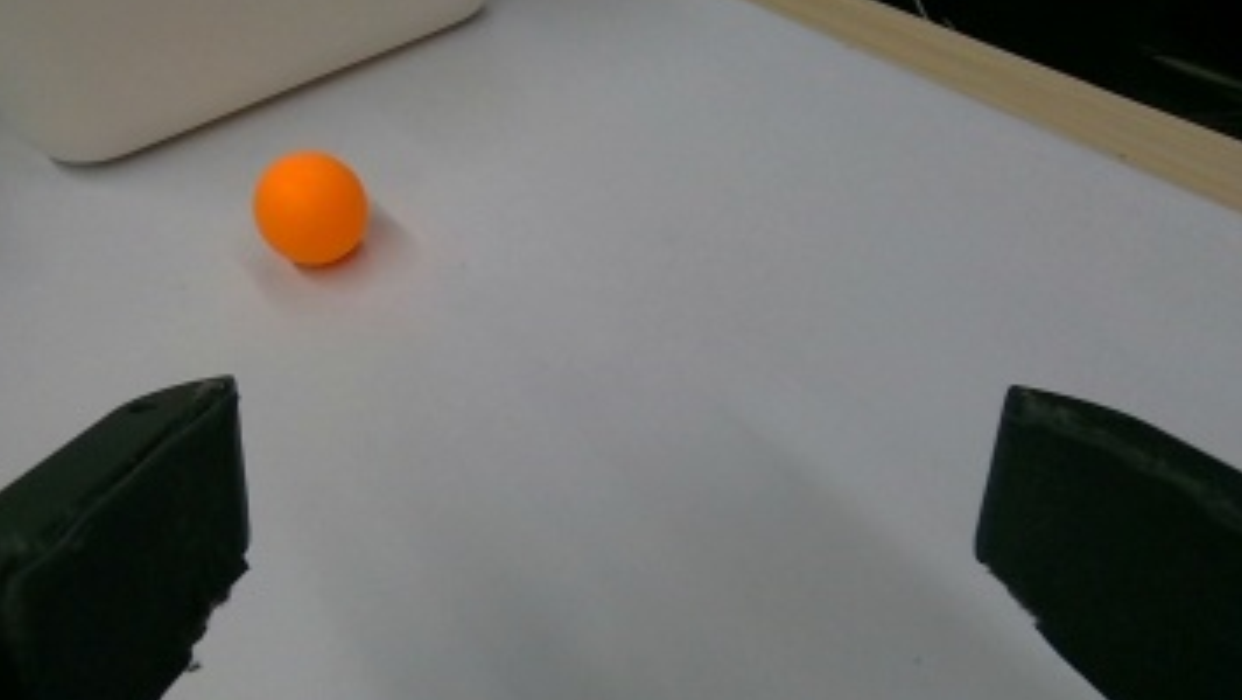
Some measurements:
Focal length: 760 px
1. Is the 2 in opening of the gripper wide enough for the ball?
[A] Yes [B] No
A
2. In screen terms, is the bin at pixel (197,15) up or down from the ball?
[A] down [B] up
B
